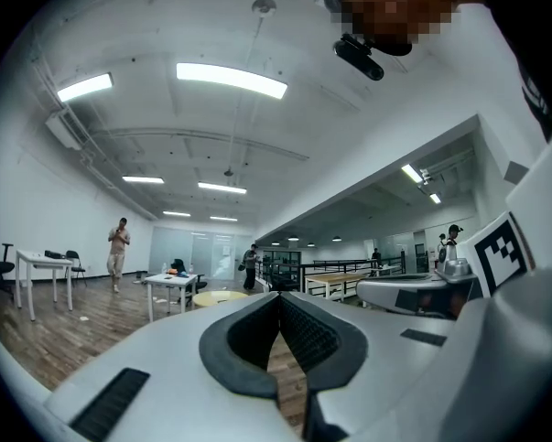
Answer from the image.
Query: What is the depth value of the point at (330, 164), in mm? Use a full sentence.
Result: Relative to the camera, the point at (330, 164) sits at a depth of 2313mm.
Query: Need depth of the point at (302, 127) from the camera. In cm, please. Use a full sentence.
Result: In camera coordinates, the point at (302, 127) has a depth of 241.1cm.
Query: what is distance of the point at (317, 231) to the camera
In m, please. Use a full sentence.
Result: The estimated depth of the point at (317, 231) from the camera is 6.730m.
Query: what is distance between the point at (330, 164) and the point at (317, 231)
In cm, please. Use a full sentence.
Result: distance from the point at (330, 164) to the point at (317, 231) is roughly 479.7cm
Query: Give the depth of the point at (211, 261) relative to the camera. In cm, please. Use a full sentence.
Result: The point at (211, 261) appears at a camera distance of 598.4cm.
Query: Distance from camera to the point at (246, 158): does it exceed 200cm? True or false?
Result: true
